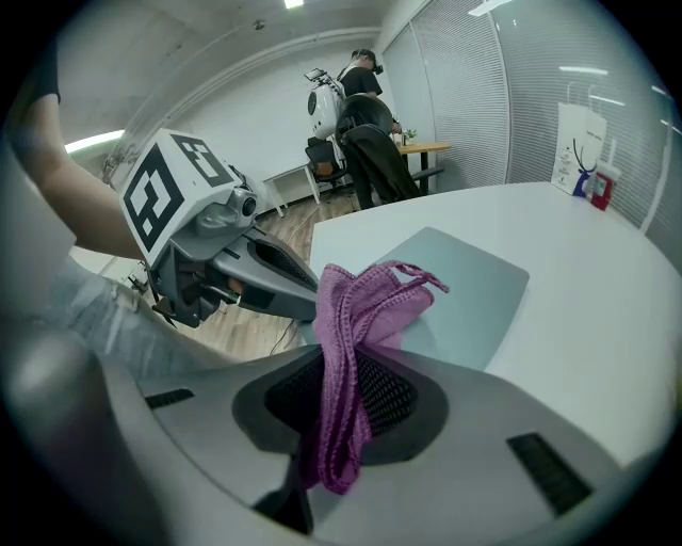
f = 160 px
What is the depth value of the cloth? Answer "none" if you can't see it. 11.2 cm
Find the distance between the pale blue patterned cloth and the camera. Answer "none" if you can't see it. none
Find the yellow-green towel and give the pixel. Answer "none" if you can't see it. none
